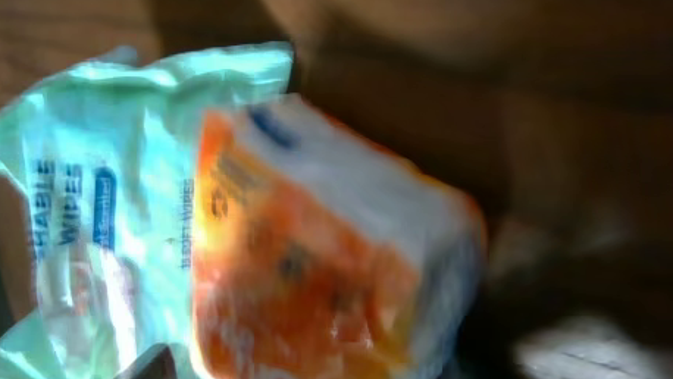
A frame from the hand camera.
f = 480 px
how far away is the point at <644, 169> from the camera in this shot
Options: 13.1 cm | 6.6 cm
6.6 cm
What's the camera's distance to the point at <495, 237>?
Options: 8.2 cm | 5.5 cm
8.2 cm
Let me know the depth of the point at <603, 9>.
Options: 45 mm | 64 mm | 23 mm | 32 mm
64 mm
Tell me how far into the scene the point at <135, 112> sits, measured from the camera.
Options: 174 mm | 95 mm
95 mm
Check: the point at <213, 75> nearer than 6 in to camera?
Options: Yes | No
Yes
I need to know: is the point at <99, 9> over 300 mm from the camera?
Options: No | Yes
No
